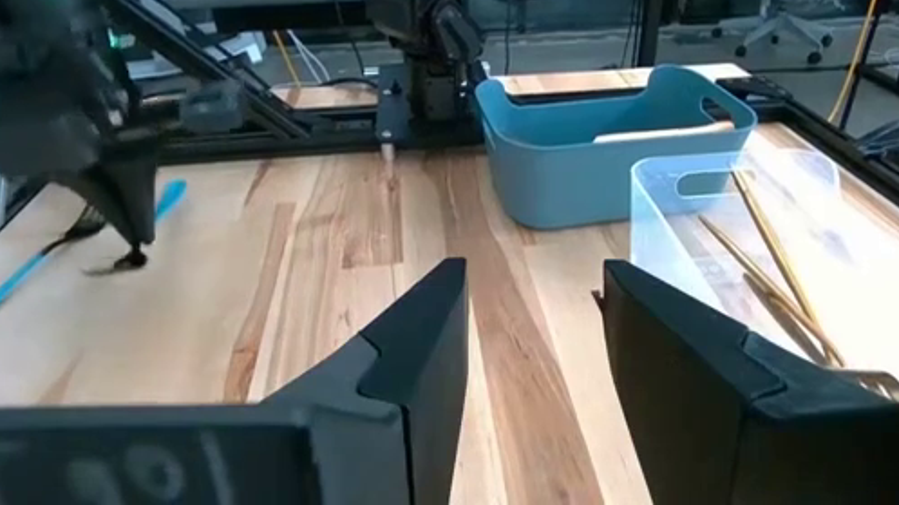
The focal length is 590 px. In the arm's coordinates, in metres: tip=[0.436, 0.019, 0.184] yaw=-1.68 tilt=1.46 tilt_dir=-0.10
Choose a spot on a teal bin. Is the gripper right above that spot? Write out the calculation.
Teal bin: at (558, 172)
Spot straight below the gripper: below the image
Error right in the image ≈ 0.038 m
Error up in the image ≈ 0.293 m
Image right, in the arm's axes = (cos(yaw), sin(yaw)) = (cos(-1.68), sin(-1.68)) = (-0.109, -0.994)
Image up, in the arm's axes = (-sin(yaw), cos(yaw)) = (0.994, -0.109)
Move = error right × image right + error up × image up = 0.038 × (-0.109, -0.994) + 0.293 × (0.994, -0.109) = (0.287, -0.070) m
New position = tip + move = (0.436, 0.019) + (0.287, -0.070) = (0.723, -0.051) m
Length of the move = √(0.287² + (-0.070)²) = 0.295 m
Lined up (within 0.02 m)? 0.295 ≥ 0.02, so no
